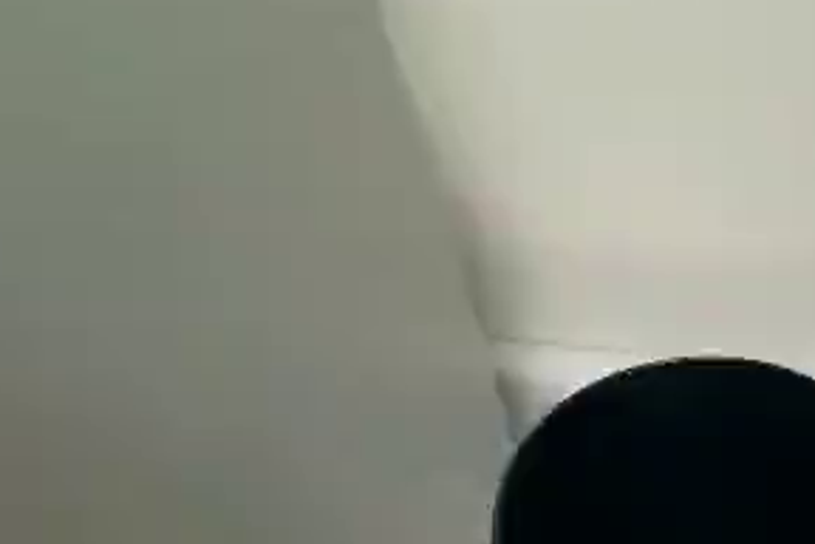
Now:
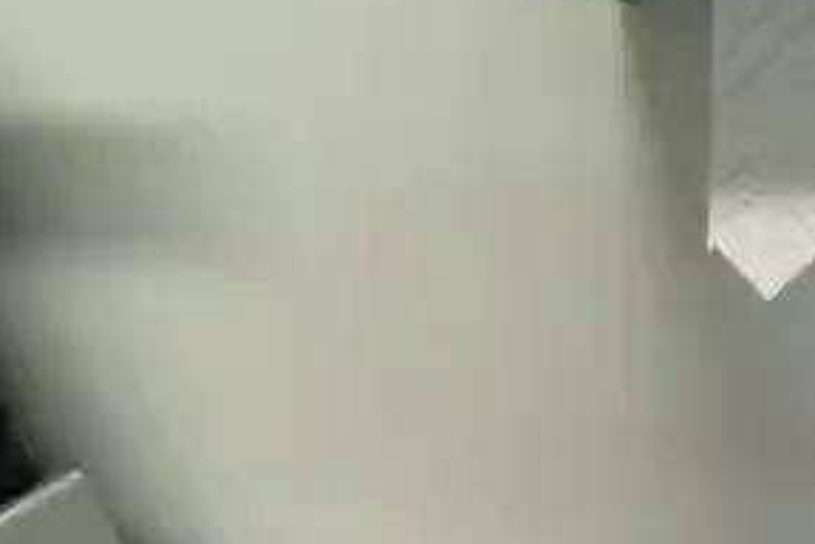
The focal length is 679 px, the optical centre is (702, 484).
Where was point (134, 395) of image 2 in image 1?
out of view
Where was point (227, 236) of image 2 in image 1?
out of view
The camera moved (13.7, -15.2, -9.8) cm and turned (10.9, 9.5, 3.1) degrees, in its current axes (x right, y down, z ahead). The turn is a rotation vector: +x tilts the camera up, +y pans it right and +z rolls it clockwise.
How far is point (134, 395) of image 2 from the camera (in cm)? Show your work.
In image 1: out of view, so can't triangulate
Depth by eye ≈ 39.7 cm
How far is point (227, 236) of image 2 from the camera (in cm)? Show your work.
In image 1: out of view, so can't triangulate
Depth by eye ≈ 34.0 cm
